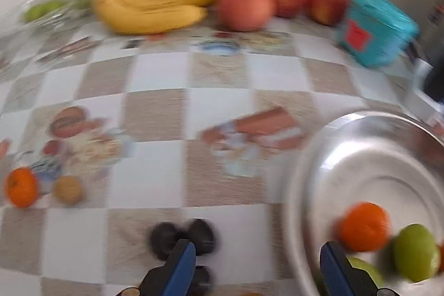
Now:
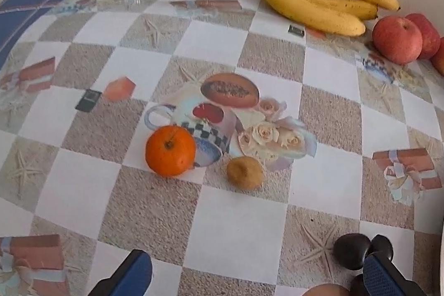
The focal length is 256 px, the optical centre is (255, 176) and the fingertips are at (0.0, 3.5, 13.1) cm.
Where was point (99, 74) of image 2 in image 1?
out of view
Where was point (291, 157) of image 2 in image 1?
[110, 164]
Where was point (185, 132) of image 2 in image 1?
[24, 171]
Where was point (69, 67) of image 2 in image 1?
out of view
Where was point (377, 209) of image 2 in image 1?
[205, 191]
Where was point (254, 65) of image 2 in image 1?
[86, 93]
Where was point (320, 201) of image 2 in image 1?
[137, 198]
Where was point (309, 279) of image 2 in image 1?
[132, 275]
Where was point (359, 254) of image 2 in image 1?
[160, 245]
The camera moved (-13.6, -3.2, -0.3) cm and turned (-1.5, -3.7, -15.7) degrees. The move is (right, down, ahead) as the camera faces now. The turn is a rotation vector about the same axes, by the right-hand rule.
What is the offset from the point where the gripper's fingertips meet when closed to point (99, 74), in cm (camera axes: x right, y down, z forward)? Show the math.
Same point in image 1: out of view, so can't triangulate
Depth by eye: about 20.2 cm
Right of the camera: about -15.2 cm
Down from the camera: about -10.1 cm
Offset = (right, down, depth) - fingertips = (-15.2, -10.1, 20.2) - (0.0, 3.5, 13.1) = (-15.2, -13.6, 7.1) cm
Would closing now pinch that exact spot? no
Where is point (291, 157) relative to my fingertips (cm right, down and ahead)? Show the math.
Same point in image 1: (110, 164)
Lens distortion: too large to triangulate
Depth by eye: about 20.8 cm
Right of the camera = (x - centre x) * depth / focal length = (291 - 255) * 20.8 / 256 = 2.9 cm
Down from the camera = (y - centre y) * depth / focal length = (157 - 176) * 20.8 / 256 = -1.5 cm
Offset = (right, down, depth) - fingertips = (2.9, -1.5, 20.8) - (0.0, 3.5, 13.1) = (2.9, -5.0, 7.7) cm
Would closing now pinch that exact spot? no
